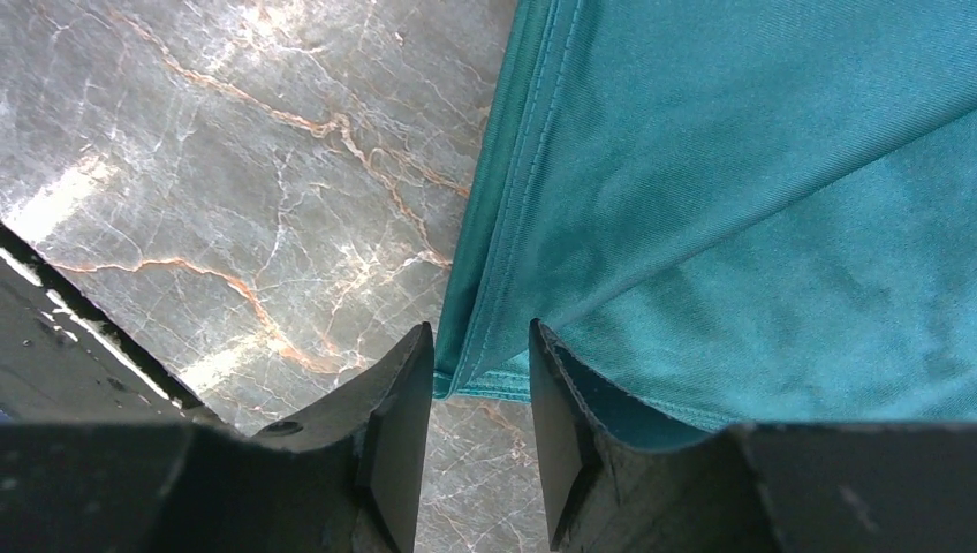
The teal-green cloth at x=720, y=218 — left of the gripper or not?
No
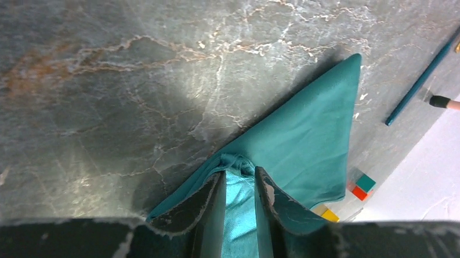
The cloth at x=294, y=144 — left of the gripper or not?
No
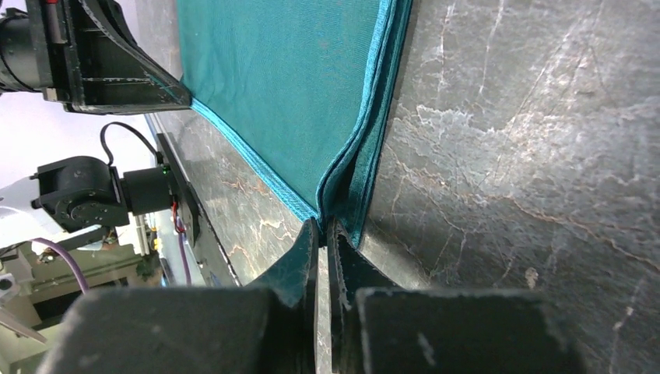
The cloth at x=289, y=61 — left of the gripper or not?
Yes
